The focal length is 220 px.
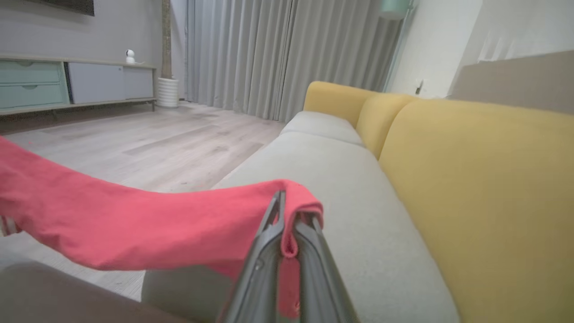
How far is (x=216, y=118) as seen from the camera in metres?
2.797

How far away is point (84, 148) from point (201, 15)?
2744mm

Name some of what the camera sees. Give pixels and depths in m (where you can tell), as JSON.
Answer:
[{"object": "low cabinet", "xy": [67, 85], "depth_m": 1.623}, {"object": "garment", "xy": [135, 224]}]

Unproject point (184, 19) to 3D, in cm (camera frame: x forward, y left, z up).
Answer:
(313.1, 149.4, 232.5)

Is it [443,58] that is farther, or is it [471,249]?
[443,58]

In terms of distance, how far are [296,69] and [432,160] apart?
288.2 centimetres

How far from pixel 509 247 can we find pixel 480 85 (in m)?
1.027

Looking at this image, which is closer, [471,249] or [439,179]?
[471,249]

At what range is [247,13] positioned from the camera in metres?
2.970

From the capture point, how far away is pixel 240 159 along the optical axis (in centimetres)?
169.9

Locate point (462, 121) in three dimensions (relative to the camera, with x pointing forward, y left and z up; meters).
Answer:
(0.596, -0.483, 0.161)

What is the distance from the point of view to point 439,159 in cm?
63.4

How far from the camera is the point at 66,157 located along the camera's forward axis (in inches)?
48.70

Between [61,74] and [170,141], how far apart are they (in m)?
0.909

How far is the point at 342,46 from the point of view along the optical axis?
9.544 feet

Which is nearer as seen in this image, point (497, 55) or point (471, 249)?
point (471, 249)

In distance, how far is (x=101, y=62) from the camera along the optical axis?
180.8 centimetres

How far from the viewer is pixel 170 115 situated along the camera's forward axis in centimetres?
253.6
